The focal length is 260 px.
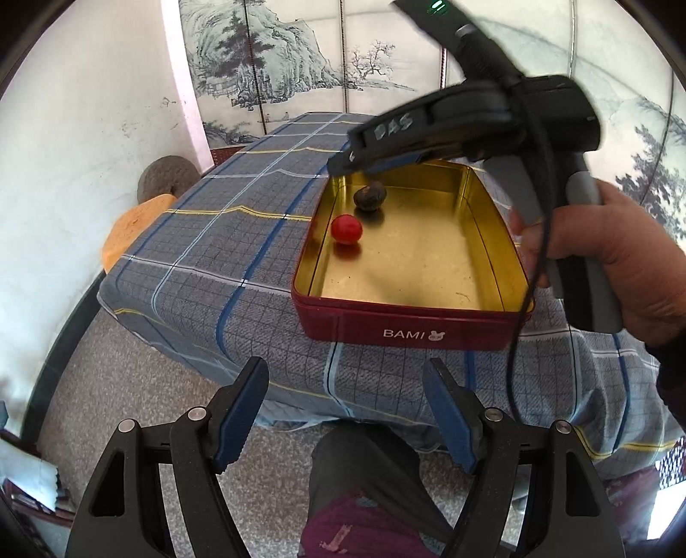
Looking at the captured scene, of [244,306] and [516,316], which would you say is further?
[244,306]

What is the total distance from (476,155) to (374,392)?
0.533 ft

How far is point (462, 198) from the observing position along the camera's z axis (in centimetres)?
31.5

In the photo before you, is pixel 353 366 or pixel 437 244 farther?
pixel 437 244

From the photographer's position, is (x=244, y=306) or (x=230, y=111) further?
(x=230, y=111)

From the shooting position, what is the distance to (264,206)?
326 millimetres

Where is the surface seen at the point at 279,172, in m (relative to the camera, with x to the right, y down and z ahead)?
(-0.105, -0.191, 0.390)

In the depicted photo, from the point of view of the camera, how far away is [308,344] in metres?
0.200

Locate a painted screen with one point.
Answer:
[299,56]

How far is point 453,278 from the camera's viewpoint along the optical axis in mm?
234

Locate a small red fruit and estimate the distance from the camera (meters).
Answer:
(346, 229), 0.248 meters

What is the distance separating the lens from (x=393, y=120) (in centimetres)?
9.9

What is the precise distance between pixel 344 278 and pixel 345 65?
3.957 feet

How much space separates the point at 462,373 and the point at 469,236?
0.164 metres

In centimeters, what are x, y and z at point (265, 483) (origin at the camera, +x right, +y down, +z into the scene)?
(-23.1, 56.6, 59.9)

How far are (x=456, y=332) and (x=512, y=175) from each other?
11.1cm

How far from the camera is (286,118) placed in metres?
1.178

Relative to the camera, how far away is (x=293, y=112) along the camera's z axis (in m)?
1.143

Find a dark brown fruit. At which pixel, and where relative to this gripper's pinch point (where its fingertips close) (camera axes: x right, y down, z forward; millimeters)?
(370,195), offset (31, -142, 155)

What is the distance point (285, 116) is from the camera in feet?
3.835

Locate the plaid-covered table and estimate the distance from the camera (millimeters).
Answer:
(223, 240), 283 millimeters
